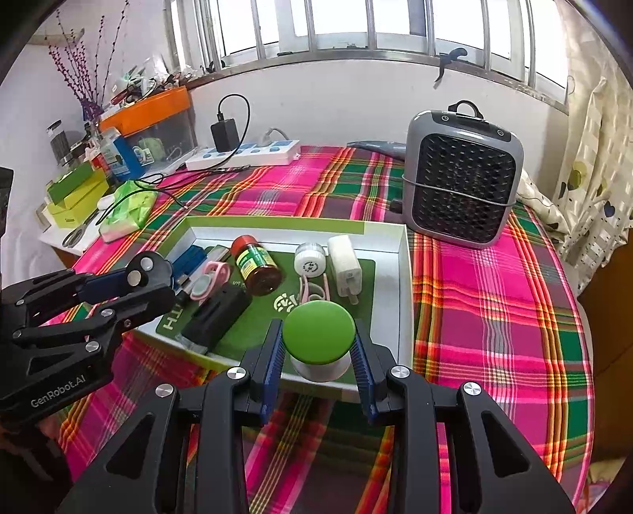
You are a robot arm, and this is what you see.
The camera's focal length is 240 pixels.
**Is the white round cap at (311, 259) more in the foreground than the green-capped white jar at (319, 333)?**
No

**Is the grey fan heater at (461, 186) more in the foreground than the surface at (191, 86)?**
Yes

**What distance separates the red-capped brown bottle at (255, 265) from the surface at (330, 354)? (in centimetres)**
Approximately 11.2 centimetres

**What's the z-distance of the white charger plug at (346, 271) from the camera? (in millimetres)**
Approximately 177 millimetres

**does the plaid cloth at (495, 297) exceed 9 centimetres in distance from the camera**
Yes

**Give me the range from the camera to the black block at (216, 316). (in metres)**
Approximately 0.172 metres

